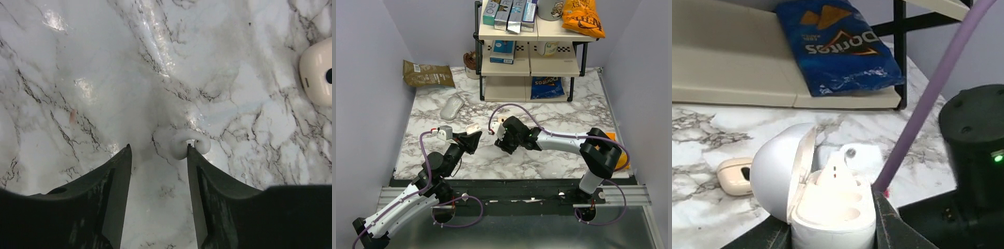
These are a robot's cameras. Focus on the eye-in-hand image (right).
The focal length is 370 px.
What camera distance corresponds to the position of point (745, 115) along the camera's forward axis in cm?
52.2

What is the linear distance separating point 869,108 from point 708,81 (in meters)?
0.305

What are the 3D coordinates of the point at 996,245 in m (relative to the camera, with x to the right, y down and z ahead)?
(0.109, 0.083, 0.242)

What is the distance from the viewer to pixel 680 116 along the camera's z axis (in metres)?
0.465

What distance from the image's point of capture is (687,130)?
45.4 centimetres

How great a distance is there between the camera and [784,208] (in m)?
0.099

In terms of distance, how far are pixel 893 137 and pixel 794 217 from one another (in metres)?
0.574

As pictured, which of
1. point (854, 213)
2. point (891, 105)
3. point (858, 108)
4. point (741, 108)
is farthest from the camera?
point (891, 105)

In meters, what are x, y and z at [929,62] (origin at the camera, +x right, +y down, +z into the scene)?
(0.250, -0.167, 1.001)

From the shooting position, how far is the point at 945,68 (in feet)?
0.649

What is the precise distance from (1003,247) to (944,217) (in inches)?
1.78

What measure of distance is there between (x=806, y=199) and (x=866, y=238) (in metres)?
0.022

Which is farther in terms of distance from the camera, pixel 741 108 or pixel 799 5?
pixel 799 5

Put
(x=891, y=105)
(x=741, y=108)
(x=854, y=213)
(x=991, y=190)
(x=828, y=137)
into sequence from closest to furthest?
(x=854, y=213) < (x=991, y=190) < (x=741, y=108) < (x=828, y=137) < (x=891, y=105)

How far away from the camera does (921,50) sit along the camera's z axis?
102.8cm

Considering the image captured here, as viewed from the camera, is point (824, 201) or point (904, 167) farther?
point (904, 167)

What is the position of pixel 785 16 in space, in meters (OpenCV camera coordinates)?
(-0.099, -0.204, 0.720)

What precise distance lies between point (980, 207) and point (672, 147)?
1.125 ft

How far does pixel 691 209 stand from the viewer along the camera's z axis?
37.7 centimetres

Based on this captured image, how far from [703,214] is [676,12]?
34.5 cm

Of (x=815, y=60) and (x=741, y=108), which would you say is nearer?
(x=741, y=108)

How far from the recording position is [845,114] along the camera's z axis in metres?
0.646

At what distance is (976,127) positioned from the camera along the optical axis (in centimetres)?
21.1
